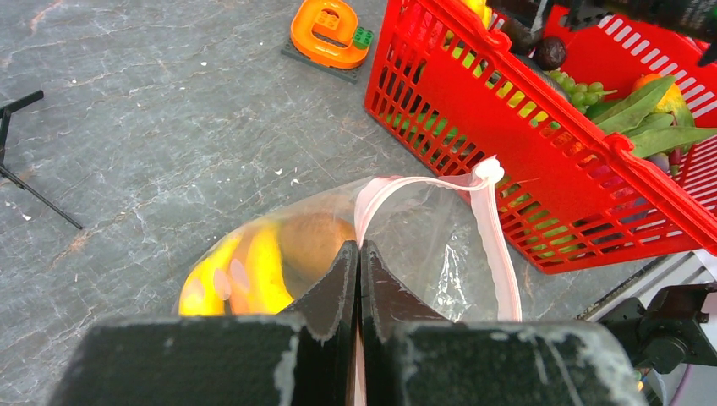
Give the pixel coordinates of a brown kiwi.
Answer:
[317,241]

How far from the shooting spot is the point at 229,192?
452 mm

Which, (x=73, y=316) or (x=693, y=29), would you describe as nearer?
(x=693, y=29)

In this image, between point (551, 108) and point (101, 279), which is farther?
point (101, 279)

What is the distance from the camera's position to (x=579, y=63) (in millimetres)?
572

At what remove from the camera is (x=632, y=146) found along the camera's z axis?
0.32 metres

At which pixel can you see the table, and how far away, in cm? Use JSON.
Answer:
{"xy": [169, 127], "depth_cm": 46.5}

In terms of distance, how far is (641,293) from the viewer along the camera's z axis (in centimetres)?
57.9

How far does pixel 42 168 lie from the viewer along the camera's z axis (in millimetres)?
400

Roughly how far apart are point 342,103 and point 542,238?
347 mm

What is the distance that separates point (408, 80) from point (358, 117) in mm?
127

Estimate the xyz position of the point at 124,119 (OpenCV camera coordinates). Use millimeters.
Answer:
(-300, -106, 453)

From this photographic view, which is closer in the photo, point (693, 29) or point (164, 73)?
point (693, 29)

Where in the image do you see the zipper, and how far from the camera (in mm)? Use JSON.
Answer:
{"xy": [500, 254], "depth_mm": 215}

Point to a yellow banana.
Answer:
(250,269)

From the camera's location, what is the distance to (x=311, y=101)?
21.70 inches

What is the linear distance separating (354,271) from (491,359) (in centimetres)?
8.5

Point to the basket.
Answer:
[507,169]

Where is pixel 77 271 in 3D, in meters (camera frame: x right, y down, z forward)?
(-0.293, 0.068, 0.369)

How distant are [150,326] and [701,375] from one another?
0.76 metres

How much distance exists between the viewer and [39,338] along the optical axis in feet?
1.11

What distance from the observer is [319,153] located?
515 mm
